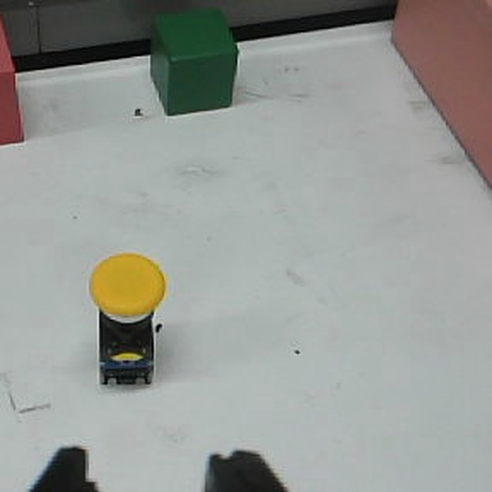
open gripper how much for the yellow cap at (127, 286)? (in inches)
My estimate is 1.4 in.
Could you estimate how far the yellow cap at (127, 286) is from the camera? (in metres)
It's roughly 0.406 m from the lens.
